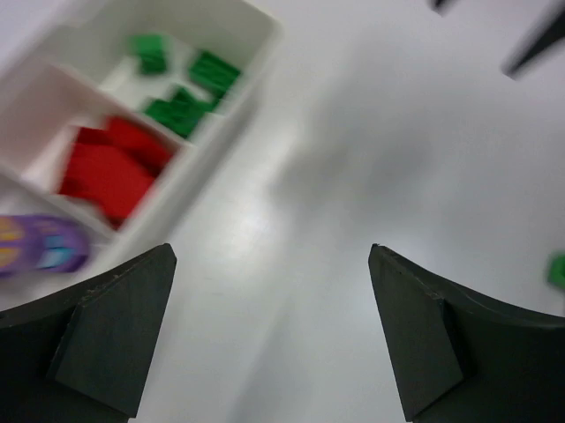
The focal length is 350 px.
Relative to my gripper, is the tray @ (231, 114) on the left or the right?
Left.

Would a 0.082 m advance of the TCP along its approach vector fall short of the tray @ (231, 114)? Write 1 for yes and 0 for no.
1

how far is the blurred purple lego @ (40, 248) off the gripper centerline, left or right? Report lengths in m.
0.17 m to the left.

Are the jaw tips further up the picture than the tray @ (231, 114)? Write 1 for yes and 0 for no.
0.

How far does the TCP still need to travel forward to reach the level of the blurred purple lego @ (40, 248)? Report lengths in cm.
6 cm.

